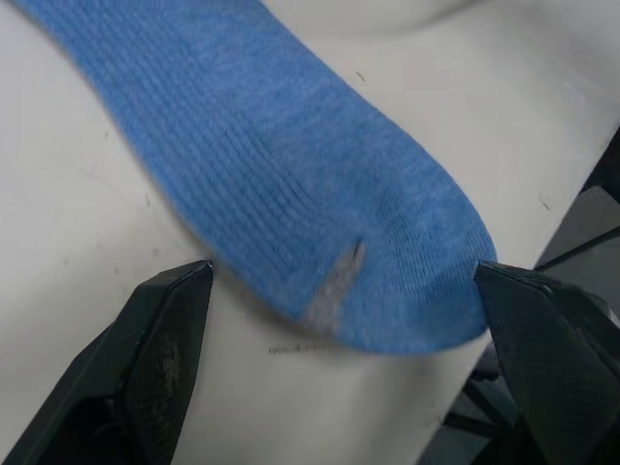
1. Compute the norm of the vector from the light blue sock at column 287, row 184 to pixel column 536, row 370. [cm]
My estimate is 6.8 centimetres.
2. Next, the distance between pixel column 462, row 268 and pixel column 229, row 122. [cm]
roughly 7.3 centimetres
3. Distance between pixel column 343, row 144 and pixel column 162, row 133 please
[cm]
Around 5.0 centimetres.
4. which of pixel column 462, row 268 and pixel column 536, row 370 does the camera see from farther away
Pixel column 462, row 268 is further.
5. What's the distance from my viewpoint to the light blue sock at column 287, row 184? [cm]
10.0 centimetres or so.
